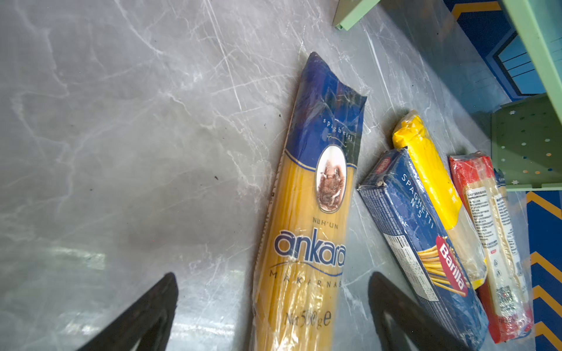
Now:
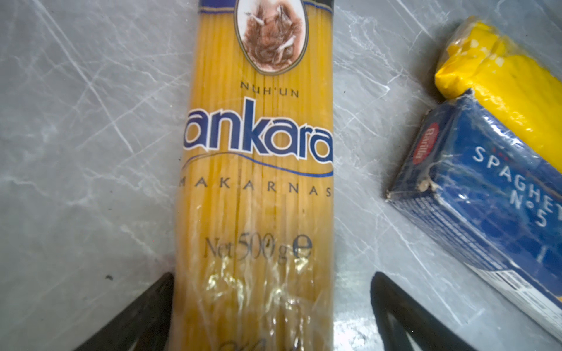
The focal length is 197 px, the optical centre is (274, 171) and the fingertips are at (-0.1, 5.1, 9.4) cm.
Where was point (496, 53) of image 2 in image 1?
[420, 134]
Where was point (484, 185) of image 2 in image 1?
[403, 191]
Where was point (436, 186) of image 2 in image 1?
[385, 184]
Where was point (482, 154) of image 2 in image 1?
[405, 178]
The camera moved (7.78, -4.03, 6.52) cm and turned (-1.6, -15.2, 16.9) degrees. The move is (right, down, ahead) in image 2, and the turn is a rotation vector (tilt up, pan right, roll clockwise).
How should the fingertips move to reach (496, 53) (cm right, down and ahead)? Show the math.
Same point in image 1: (420, 134)
Lens distortion: small
Corrected for the turn = (420, 134) rotated by (1.6, 15.2, -16.9) degrees = (499, 55)
Shift in x = 499 - 496 = 3 px, too small to triangulate
Estimated depth ≈ 12.3 cm
Right of the camera ≈ 13.9 cm
Down from the camera ≈ -6.9 cm
From the fingertips = (right, down, depth) - fingertips = (13.9, -6.9, 12.3) - (-0.1, 5.1, 9.4) = (14.0, -12.0, 2.9) cm
Is that point where the fingertips would close? no
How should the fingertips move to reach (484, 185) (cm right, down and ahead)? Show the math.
Same point in image 1: (403, 191)
Lens distortion: small
Corrected for the turn = (403, 191) rotated by (1.6, 15.2, -16.9) degrees = (495, 133)
Shift in y = 133 - 185 = -52 px
Pixels from centre = 133 - 171 = -38 px
Depth = (focal length · move down - pixels from centre · move ahead) / shift = (197 · (-4.03) - (-38) · 6.52) / (-52) = (-793.91 - (-247.76)) / (-52) = -546.15 / (-52) = 10.5 cm
Right of the camera = (x - centre x) · depth / focal length = (484 - 274) · 10.5 / 197 = 11.2 cm
Down from the camera = (y - centre y) · depth / focal length = (185 - 171) · 10.5 / 197 = 0.7 cm
From the fingertips = (right, down, depth) - fingertips = (11.2, 0.7, 10.5) - (-0.1, 5.1, 9.4) = (11.3, -4.4, 1.1) cm
Is that point where the fingertips would close? no
